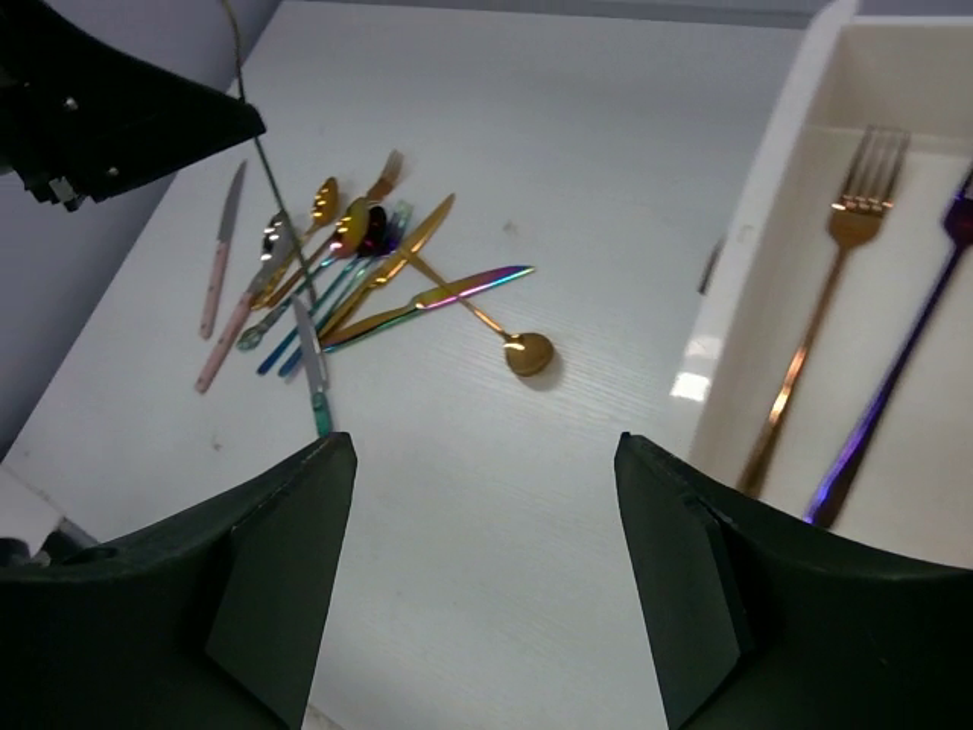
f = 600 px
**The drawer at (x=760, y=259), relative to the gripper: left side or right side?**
right

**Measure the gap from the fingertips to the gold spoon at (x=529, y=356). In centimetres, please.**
34.2 centimetres

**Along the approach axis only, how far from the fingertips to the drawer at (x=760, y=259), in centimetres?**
12.3 centimetres

